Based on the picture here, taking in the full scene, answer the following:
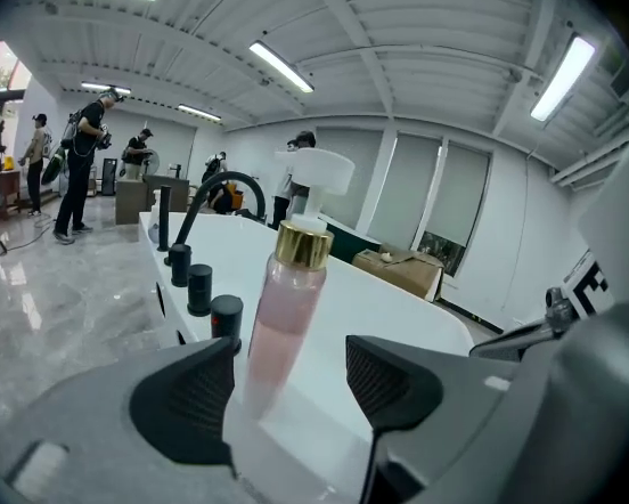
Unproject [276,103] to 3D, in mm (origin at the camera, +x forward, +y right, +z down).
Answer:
(3306, -815, -3568)

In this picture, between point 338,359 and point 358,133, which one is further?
point 358,133

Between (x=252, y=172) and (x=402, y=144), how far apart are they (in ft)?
12.733

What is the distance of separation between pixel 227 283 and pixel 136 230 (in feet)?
8.097

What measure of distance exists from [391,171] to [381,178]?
0.829ft

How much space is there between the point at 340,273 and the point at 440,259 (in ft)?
9.225

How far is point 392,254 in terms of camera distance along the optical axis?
7.134 feet

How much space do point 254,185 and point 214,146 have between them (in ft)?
20.938

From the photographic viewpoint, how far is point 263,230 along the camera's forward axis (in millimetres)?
1062

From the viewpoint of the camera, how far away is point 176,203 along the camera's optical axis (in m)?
1.617

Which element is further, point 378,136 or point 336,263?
point 378,136

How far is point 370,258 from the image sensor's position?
179.0 cm

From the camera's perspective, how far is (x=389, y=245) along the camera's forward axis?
2.525 m

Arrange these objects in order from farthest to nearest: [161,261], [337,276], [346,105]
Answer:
[346,105] > [337,276] > [161,261]

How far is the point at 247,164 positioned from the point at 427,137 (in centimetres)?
457.5

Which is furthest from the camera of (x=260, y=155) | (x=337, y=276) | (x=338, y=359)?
(x=260, y=155)

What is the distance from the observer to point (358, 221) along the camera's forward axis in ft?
10.629

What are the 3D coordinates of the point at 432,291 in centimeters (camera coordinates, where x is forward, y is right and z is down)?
(138.9, 105.7, 34.3)

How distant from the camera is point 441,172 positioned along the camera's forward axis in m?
2.472

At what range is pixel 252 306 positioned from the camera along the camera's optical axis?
1.124ft

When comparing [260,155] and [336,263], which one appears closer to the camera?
[336,263]

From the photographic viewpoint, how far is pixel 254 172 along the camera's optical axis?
14.769 feet

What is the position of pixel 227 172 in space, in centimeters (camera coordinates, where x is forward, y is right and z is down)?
(38.1, -21.6, -20.3)
